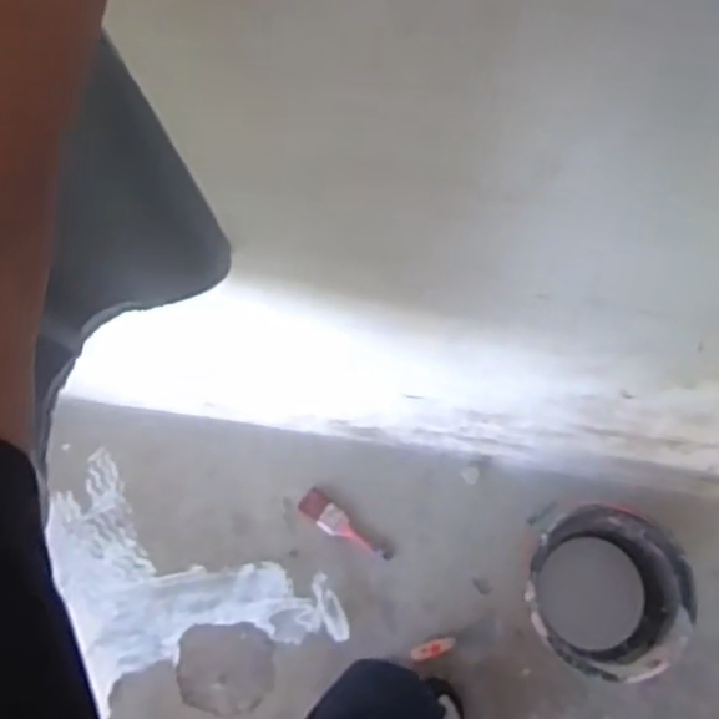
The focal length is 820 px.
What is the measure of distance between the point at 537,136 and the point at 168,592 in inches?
47.08

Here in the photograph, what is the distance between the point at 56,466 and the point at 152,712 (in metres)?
0.470

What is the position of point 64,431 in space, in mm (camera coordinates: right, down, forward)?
(-556, 135, 1596)

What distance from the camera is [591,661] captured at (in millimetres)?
1353

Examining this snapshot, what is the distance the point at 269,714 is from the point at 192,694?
13.9 centimetres

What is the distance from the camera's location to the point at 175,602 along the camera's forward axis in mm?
1527

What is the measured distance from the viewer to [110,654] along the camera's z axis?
1.507 m

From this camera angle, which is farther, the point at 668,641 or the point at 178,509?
the point at 178,509

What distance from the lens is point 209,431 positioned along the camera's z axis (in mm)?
1612

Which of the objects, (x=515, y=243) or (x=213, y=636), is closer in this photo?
(x=515, y=243)

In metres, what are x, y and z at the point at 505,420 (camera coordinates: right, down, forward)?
(0.243, 0.101, 1.357)

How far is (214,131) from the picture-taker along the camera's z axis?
2.176 ft

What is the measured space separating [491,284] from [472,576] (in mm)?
831

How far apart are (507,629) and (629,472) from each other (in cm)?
36.3

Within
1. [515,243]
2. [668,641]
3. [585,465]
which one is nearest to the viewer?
[515,243]

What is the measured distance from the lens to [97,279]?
2.616 ft

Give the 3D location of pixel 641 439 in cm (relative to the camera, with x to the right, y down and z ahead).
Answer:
(46.2, 13.0, 132.8)

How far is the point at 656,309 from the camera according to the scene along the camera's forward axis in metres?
0.853

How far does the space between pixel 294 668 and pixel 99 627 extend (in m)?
0.355

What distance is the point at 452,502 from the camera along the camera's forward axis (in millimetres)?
1538

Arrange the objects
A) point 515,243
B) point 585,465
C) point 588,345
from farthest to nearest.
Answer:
point 585,465
point 588,345
point 515,243

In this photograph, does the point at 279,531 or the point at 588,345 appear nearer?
the point at 588,345

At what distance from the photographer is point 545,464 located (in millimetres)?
1518
